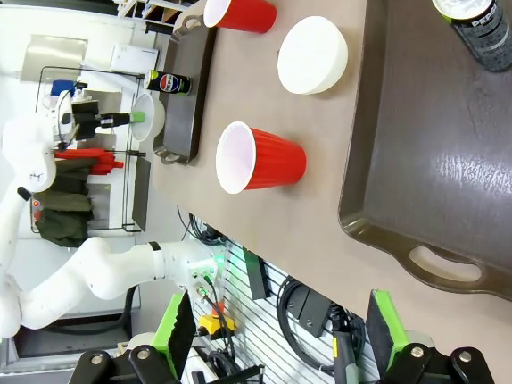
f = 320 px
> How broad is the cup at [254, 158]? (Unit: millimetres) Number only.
76
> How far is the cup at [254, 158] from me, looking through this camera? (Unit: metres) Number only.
0.40
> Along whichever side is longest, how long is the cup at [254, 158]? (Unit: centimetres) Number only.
13
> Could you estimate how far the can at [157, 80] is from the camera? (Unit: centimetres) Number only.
70
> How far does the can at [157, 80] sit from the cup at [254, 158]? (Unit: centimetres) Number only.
47
